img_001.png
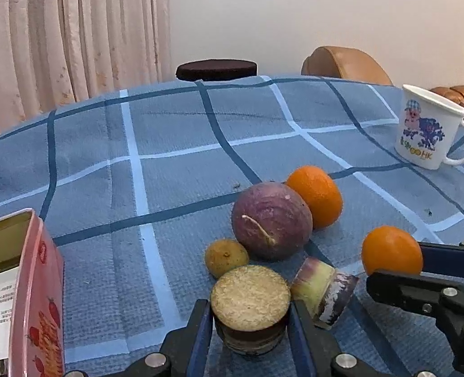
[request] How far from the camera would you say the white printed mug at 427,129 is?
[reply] Its depth is about 28.0 cm.
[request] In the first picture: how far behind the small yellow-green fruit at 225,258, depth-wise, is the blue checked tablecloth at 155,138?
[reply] Looks like 16.5 cm.
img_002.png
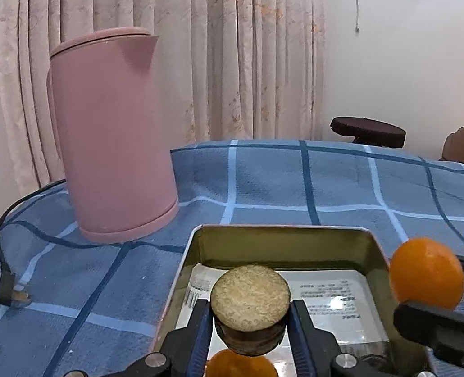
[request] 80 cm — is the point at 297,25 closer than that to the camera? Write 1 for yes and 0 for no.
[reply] 0
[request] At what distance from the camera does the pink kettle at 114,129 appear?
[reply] 25.4 cm, roughly.
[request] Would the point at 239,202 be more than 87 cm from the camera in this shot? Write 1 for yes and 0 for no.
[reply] 0
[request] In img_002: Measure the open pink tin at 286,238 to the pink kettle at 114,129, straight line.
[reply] Roughly 19.2 cm.
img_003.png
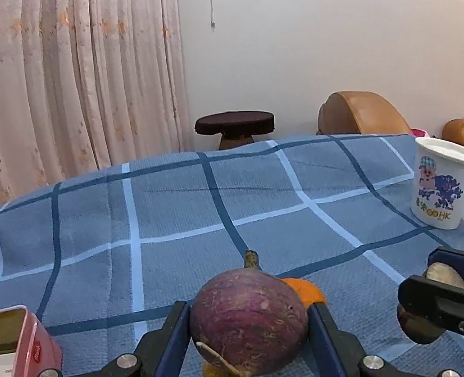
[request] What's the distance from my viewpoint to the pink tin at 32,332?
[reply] It's 13.0 cm away.
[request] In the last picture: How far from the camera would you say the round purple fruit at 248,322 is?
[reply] Close to 8.8 cm.
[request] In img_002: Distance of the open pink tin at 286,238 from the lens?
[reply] The camera is 22.2 cm from the open pink tin at 286,238.
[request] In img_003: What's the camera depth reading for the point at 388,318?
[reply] Roughly 16.3 cm.
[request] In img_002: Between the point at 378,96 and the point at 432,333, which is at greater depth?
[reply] The point at 378,96, by depth.
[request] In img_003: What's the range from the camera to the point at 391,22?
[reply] 186.9 cm from the camera.
